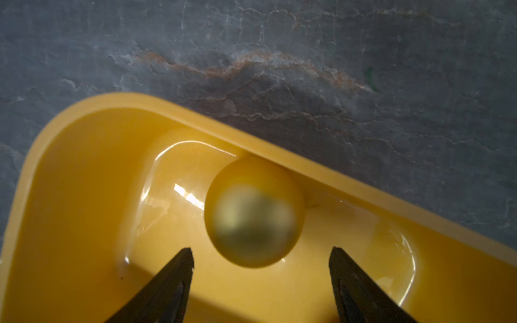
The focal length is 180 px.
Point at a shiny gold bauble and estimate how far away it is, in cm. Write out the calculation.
Pixel: (254, 203)
Opposite edges: (207, 192), (300, 233)
Size in the image = sqrt((300 - 207)**2 + (233 - 192)**2) = 102 px
True size ~ 5.4 cm
Distance = focal length * true size / size in the image = 180 * 5.4 / 102 = 9.5 cm
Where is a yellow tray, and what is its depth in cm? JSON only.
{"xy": [124, 162], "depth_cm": 11.6}
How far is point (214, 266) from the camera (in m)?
0.144
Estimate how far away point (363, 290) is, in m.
0.066
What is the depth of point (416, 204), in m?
0.136
